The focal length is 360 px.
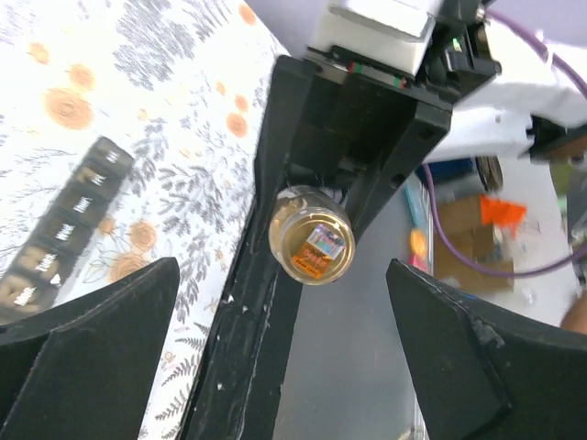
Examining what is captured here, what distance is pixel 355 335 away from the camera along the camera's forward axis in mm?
610

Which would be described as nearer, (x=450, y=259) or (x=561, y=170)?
(x=450, y=259)

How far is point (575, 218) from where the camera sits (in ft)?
2.26

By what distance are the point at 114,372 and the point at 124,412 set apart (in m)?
0.02

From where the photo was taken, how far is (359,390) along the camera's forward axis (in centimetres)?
58.6

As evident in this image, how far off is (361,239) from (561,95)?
1.326 feet

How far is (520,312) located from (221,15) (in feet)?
7.61

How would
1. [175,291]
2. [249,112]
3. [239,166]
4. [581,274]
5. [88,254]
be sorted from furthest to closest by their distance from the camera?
1. [581,274]
2. [249,112]
3. [239,166]
4. [88,254]
5. [175,291]

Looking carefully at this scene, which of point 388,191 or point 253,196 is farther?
point 253,196

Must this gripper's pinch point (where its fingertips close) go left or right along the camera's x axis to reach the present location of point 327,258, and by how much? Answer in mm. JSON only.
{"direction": "right", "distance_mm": 23}

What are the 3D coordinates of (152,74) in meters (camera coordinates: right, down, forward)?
(-0.159, -0.177, 0.425)

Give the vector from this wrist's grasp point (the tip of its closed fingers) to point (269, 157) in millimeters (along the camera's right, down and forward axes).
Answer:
(-9, -57, 64)

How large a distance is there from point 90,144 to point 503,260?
7.454 feet

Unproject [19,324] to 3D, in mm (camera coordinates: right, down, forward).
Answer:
(-59, 23, 79)

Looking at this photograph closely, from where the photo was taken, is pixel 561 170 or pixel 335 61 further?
pixel 561 170

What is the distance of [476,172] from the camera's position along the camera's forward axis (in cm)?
232.4

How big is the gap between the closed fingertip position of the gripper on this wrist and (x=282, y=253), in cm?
3.7

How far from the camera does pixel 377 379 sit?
0.63 metres

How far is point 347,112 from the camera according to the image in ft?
0.69

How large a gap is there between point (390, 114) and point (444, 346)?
14.4cm

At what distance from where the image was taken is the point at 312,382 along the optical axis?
20.00 inches

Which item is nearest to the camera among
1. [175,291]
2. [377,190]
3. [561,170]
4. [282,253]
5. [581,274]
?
[175,291]

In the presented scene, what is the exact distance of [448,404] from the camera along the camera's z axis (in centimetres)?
9.4

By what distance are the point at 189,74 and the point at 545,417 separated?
496 millimetres

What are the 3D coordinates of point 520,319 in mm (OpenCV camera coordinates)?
(56, 23, 85)

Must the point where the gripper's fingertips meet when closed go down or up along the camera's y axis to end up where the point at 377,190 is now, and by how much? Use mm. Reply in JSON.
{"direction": "up", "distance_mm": 38}

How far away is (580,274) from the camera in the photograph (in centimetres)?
202.8
